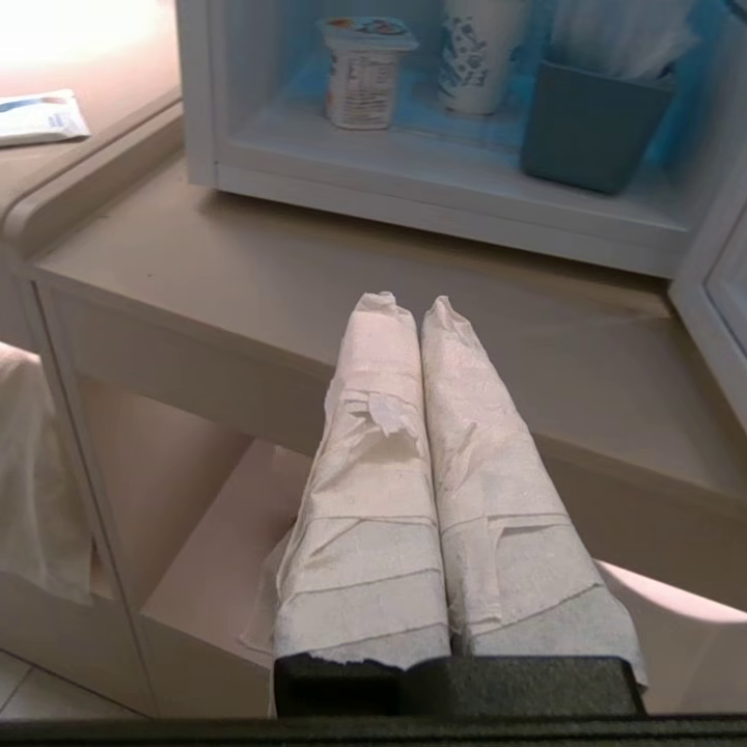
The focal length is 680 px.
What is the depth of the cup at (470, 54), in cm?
50.5
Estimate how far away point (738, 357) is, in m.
0.365
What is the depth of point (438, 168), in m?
0.466
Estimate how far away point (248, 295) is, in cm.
43.2
